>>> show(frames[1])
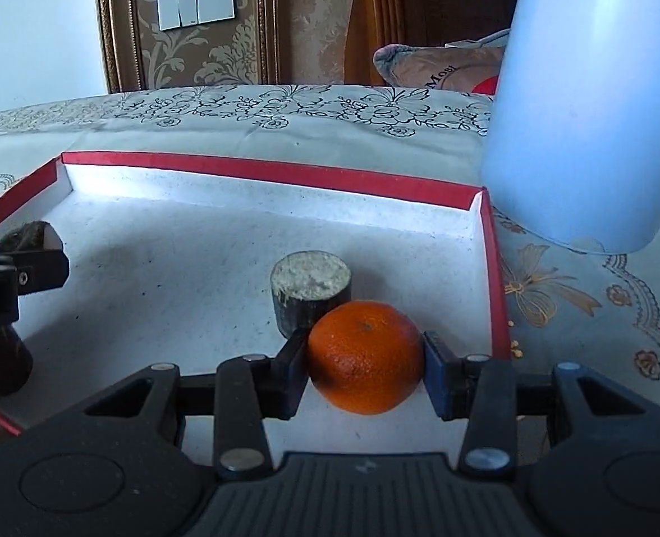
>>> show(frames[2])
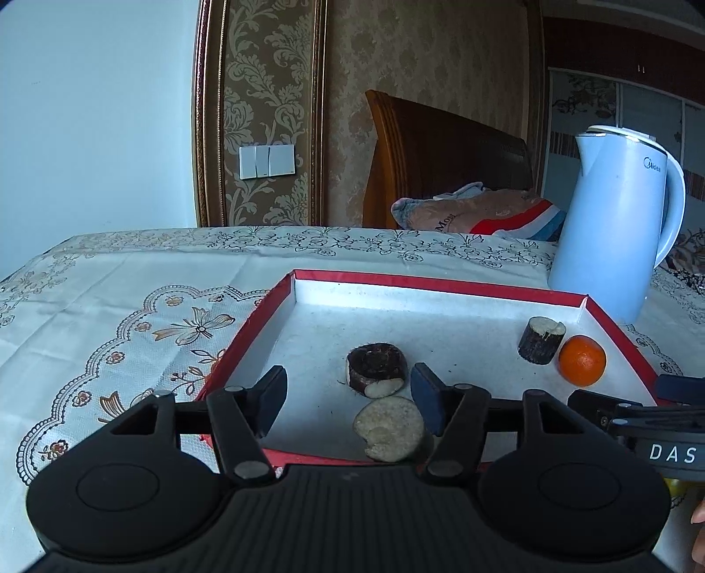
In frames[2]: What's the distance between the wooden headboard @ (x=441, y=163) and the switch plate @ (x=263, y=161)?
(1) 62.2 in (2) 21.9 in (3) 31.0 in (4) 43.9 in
3

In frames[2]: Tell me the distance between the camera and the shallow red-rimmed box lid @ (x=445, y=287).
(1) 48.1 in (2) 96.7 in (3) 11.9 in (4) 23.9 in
3

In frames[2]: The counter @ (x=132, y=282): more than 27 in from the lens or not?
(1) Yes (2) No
2

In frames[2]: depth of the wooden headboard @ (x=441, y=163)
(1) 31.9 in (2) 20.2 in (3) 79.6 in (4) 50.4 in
4

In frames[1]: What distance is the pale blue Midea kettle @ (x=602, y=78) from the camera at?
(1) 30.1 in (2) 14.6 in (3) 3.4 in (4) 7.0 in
4

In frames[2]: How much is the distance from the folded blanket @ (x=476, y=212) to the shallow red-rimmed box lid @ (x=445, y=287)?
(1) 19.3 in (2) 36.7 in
2

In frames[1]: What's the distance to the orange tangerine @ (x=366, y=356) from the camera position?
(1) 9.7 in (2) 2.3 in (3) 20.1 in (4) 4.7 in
4

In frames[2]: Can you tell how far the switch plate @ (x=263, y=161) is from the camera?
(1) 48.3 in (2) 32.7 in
2

